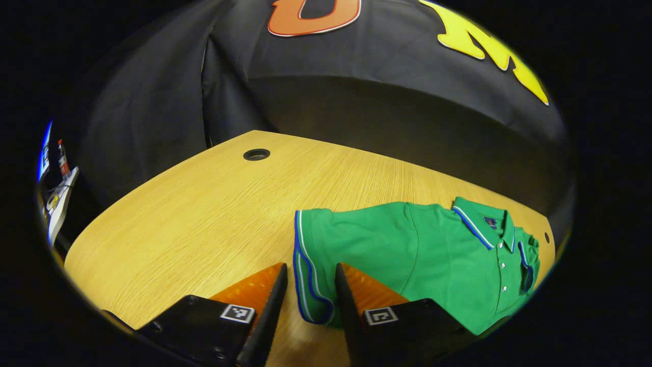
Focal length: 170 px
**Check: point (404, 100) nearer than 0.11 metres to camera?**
No.

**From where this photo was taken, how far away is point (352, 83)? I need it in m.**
Roughly 0.252 metres.

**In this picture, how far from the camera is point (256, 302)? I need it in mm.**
Roughly 70 millimetres.

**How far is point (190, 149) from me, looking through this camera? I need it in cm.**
Roughly 39.2 centimetres.

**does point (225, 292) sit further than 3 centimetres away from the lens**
Yes.

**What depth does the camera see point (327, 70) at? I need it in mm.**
Roughly 247 millimetres.

